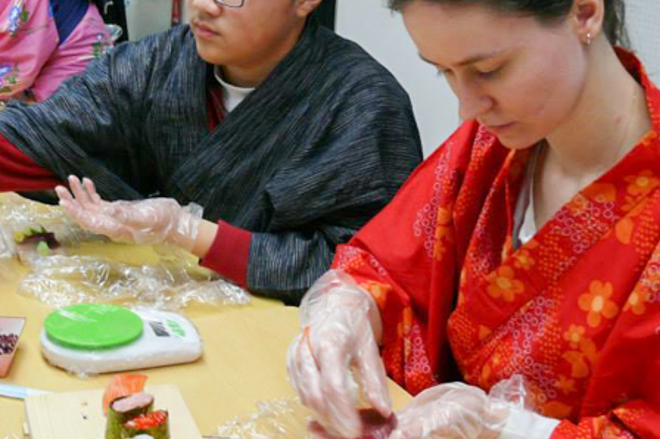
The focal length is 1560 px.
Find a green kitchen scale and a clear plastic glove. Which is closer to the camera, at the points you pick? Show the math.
Green kitchen scale: at (117, 338), depth ≈ 163.2 cm
Clear plastic glove: at (435, 423), depth ≈ 144.7 cm
Compare the depths: 144.7 < 163.2
Closer to the camera: clear plastic glove
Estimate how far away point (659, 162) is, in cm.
147.9
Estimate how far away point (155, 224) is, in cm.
187.5
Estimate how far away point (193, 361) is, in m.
1.657
